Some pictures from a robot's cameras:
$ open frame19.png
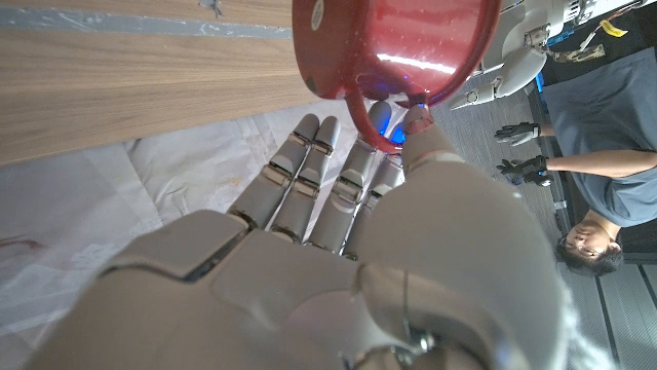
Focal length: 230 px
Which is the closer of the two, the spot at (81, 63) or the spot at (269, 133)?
The spot at (81, 63)
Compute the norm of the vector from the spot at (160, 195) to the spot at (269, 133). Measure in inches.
Approx. 9.9 in
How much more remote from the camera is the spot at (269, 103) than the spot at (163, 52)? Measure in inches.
Approx. 10.8 in
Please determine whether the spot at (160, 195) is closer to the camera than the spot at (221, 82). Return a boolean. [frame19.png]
False
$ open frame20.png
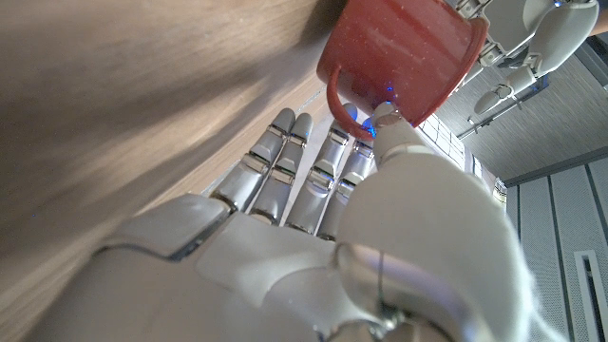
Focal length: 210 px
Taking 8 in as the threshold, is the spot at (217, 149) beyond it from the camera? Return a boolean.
False
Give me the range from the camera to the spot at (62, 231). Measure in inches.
Approx. 3.3 in
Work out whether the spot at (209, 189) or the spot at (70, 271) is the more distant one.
The spot at (209, 189)
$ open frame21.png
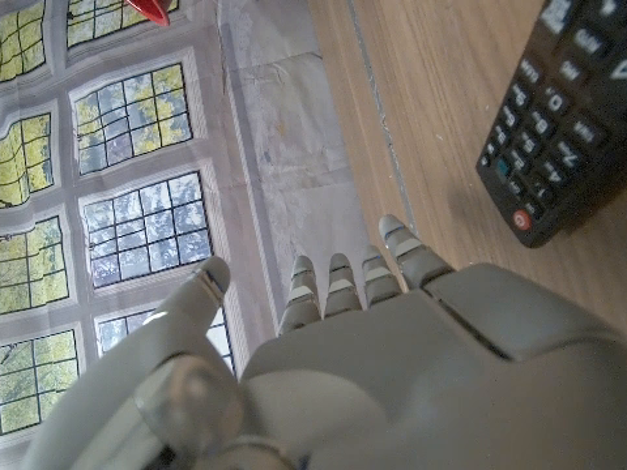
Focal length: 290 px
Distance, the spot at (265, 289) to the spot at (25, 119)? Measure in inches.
Approx. 26.6 in
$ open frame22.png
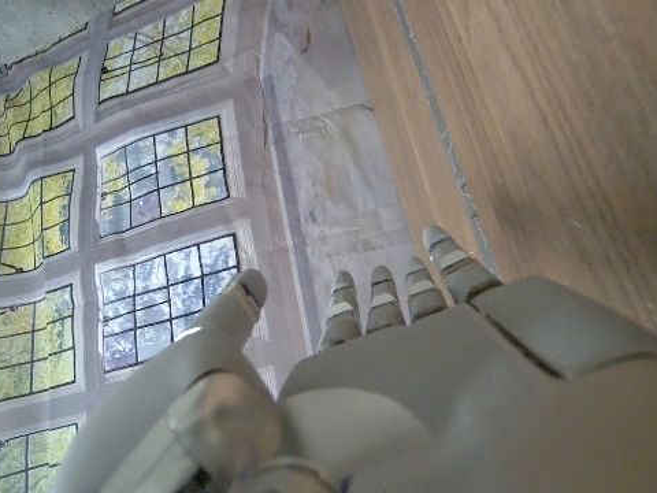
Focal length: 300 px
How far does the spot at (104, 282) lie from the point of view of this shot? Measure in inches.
Approx. 22.4 in
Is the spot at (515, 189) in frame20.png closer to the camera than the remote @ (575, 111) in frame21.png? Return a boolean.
False
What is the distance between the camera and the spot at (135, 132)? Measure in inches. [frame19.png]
Approx. 13.7 in
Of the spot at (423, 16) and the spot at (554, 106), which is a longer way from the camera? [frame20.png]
The spot at (554, 106)
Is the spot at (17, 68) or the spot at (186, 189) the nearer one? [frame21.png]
The spot at (186, 189)
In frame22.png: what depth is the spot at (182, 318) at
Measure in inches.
Approx. 20.6 in
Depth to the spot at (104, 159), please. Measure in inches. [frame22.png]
Approx. 25.1 in
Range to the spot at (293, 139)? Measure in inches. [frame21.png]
Approx. 23.2 in
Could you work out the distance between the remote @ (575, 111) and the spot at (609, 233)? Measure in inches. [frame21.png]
Approx. 1.8 in
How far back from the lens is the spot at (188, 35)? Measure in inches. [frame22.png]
Approx. 26.6 in
